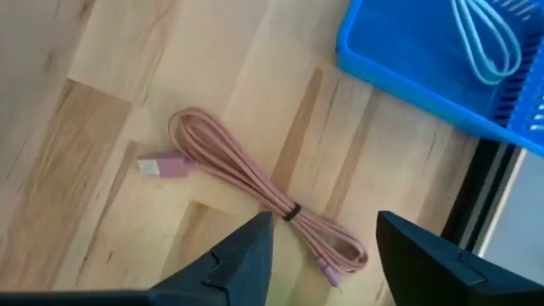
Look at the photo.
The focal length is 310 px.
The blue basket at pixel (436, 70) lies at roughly 0.22 metres from the camera.
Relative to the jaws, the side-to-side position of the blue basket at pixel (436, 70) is 0.09 metres to the right.
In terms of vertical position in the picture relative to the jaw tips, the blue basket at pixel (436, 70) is further up.
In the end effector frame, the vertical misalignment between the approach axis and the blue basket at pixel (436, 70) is 0.05 metres up.
